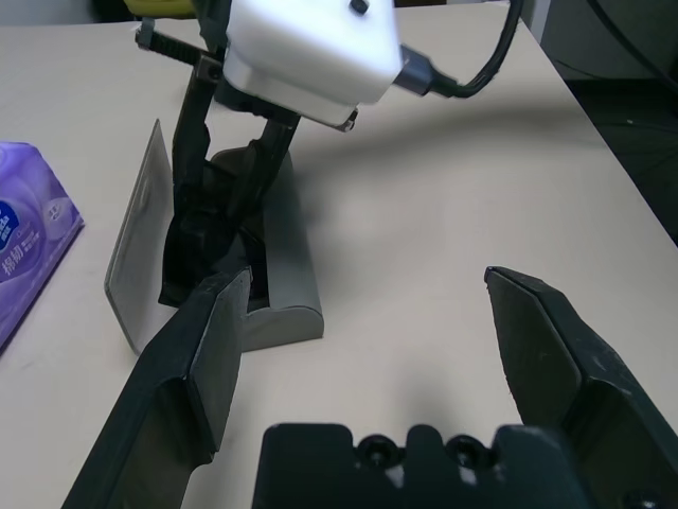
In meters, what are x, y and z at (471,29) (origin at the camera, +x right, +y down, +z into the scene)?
(0.168, -0.285, 0.526)

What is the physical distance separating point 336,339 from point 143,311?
9.0 centimetres

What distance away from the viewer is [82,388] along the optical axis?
183 millimetres

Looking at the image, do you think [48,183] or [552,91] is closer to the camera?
[48,183]

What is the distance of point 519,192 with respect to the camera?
26.3 centimetres

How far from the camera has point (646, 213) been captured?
0.783 ft

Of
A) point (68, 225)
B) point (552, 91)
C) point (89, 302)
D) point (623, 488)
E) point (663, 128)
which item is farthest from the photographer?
point (663, 128)

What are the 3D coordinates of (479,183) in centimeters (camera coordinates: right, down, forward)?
(9.2, -4.6, 27.4)

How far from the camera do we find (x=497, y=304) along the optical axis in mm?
115

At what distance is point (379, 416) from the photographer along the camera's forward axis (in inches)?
6.43

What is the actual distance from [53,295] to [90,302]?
2.5cm

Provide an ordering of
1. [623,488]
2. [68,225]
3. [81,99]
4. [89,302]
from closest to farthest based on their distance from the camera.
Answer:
[623,488] → [89,302] → [68,225] → [81,99]

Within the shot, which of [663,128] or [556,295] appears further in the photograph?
[663,128]

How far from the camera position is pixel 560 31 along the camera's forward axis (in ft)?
6.367

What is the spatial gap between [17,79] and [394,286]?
0.568 metres

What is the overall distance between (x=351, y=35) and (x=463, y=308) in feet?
0.441

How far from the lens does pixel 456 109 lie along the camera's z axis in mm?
358

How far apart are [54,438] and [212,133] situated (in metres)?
0.266

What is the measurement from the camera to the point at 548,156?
0.292 m

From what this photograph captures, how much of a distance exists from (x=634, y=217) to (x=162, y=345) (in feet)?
0.847

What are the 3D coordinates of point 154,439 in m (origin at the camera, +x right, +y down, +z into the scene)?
(-0.032, 0.032, 0.071)

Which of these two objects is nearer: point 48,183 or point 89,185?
point 48,183

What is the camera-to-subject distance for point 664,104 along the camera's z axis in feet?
6.514
